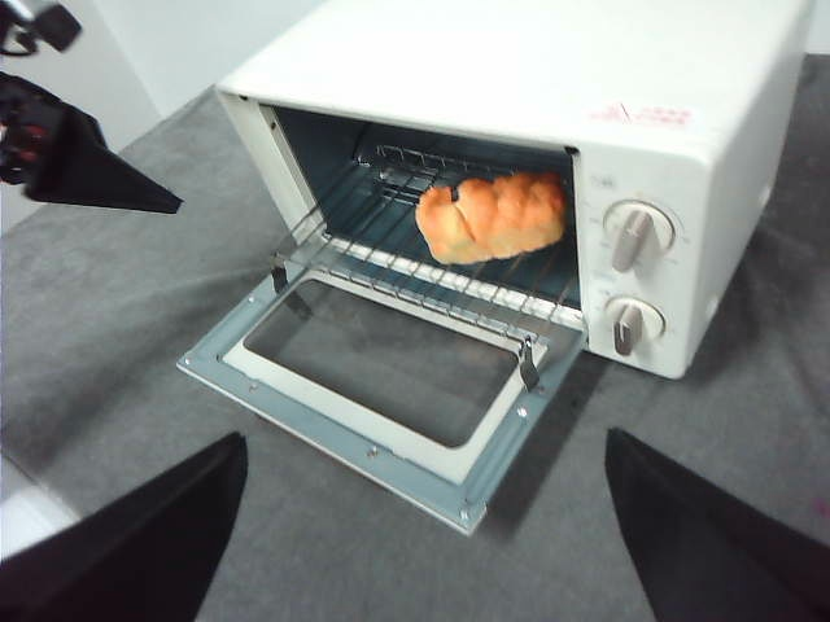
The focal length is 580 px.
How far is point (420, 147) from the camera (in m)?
0.565
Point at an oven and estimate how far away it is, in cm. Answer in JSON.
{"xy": [413, 366], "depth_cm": 48.0}
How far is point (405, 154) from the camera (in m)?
0.570
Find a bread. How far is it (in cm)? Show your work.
Position in the image: (509, 217)
Endpoints: (419, 228), (563, 207)
Size in the image = √((563 - 419)² + (228 - 207)²) = 146 px
True size ≈ 10.0 cm
Depth = focal length × true size / size in the image = 580 × 10.0 / 146 = 39.7 cm
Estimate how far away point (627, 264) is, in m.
0.309
